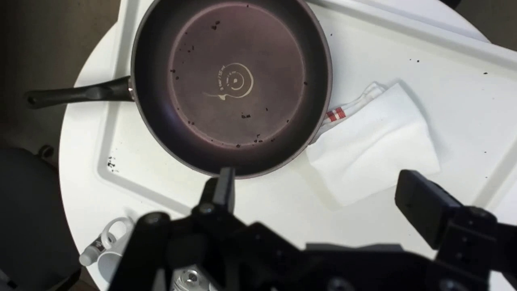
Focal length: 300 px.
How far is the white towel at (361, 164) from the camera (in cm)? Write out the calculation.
Actual size ≈ 18.4 cm
Endpoints: (326, 188), (426, 121)
Size in the image = √((426 − 326)² + (188 − 121)²) = 120 px
Depth = focal length × actual size / size in the image = 300 × 18.4 / 120 = 46.0 cm
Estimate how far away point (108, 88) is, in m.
0.50
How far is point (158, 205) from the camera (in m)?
0.60
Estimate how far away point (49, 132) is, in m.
1.55
